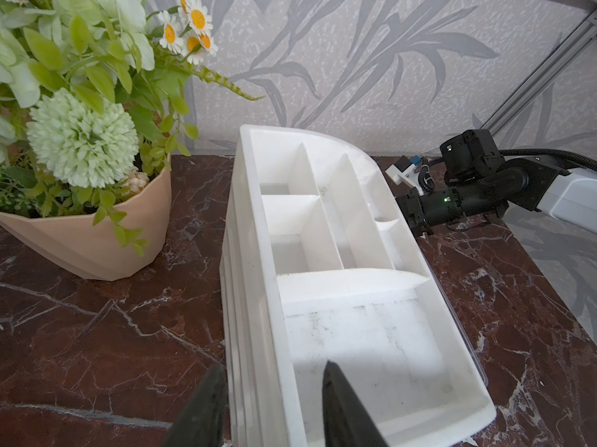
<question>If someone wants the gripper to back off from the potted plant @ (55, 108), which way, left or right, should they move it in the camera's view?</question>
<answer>right</answer>
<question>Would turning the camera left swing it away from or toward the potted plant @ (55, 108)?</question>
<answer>toward</answer>
